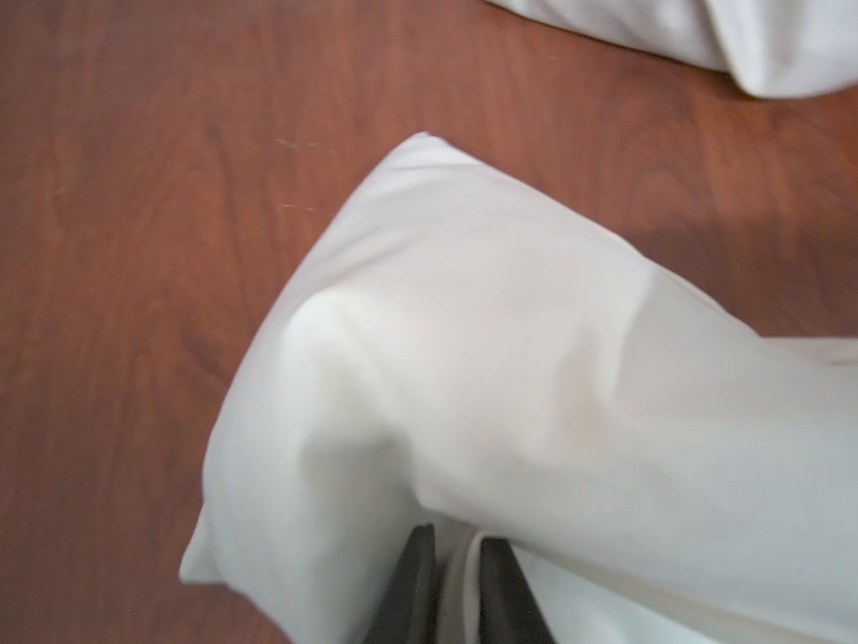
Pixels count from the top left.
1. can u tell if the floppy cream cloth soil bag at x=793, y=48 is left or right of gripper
Right.
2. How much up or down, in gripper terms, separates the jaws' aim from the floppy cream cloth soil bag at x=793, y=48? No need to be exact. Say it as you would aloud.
Up: five inches.
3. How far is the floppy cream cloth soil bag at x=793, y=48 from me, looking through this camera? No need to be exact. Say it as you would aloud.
Six inches.
